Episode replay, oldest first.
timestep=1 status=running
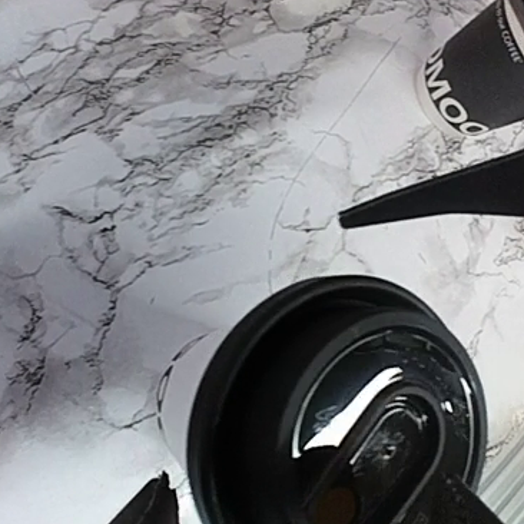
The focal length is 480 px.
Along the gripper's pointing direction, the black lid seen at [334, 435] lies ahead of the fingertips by 0.011m.
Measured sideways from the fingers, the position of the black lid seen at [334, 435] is 0.007m right.
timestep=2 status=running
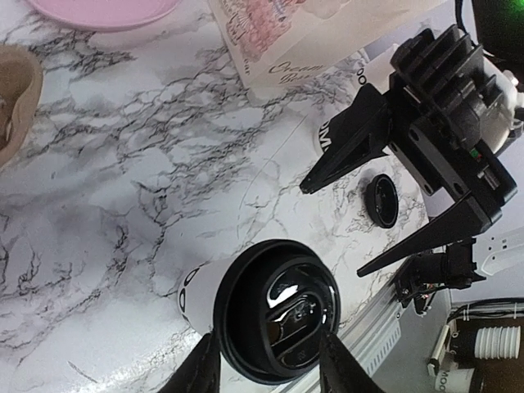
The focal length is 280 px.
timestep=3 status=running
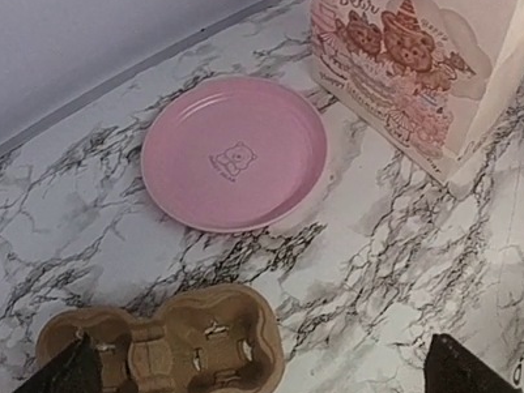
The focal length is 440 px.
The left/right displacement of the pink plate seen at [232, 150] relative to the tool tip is 0.029m left.
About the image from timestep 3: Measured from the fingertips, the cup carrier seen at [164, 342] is 0.270m away.
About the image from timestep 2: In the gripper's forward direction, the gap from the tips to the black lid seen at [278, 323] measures 0.035m.
